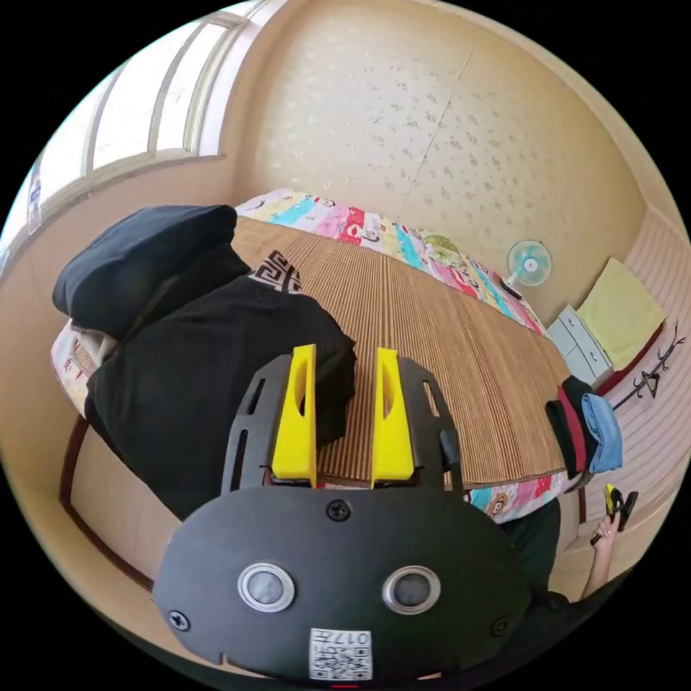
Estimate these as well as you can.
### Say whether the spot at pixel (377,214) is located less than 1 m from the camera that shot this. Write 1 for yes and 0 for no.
0

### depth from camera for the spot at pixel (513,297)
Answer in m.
About 1.451 m

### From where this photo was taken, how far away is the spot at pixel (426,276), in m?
About 0.988 m

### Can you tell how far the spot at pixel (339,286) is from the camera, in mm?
About 679 mm

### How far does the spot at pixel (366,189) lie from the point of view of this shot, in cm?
About 143.6 cm

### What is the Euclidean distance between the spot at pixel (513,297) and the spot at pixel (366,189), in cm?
About 162.8 cm

